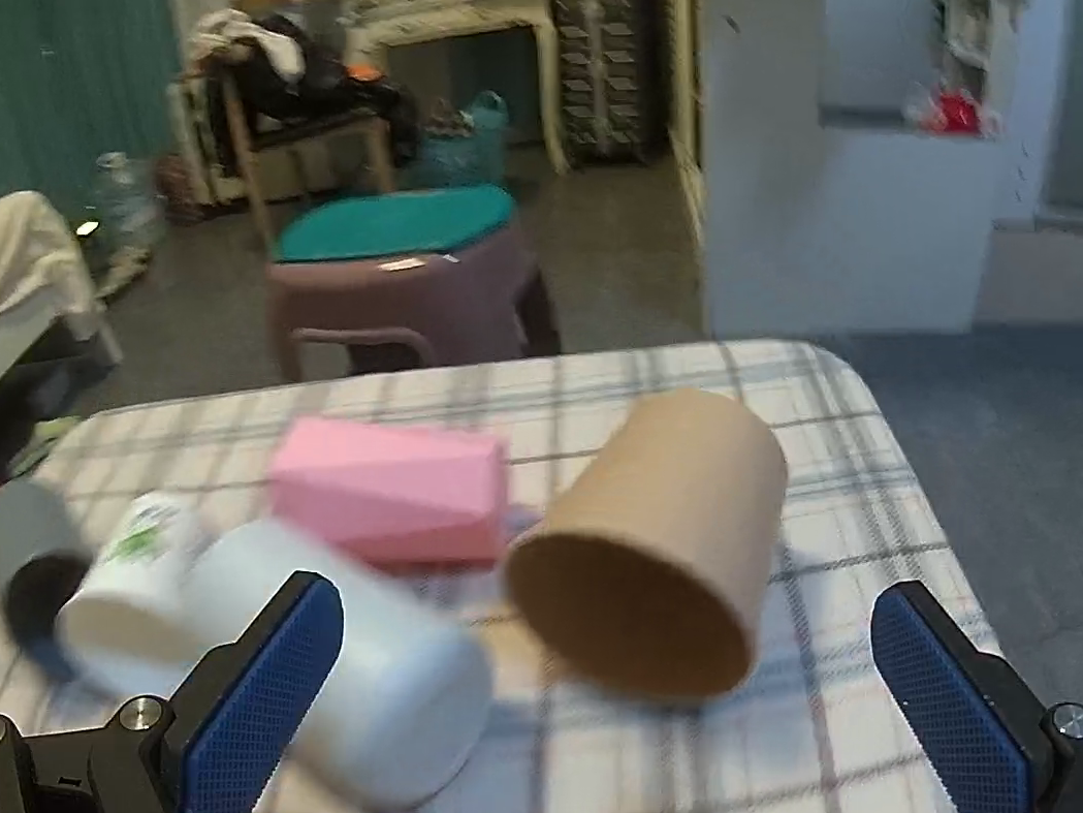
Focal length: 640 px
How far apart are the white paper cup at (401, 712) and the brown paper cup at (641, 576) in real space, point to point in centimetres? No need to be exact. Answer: They're about 12 cm apart.
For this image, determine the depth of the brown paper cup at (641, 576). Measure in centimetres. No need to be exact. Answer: I'd estimate 25 cm.
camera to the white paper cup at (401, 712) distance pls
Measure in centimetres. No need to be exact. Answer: 15 cm or so.
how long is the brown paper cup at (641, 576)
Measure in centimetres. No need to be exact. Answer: My estimate is 11 cm.
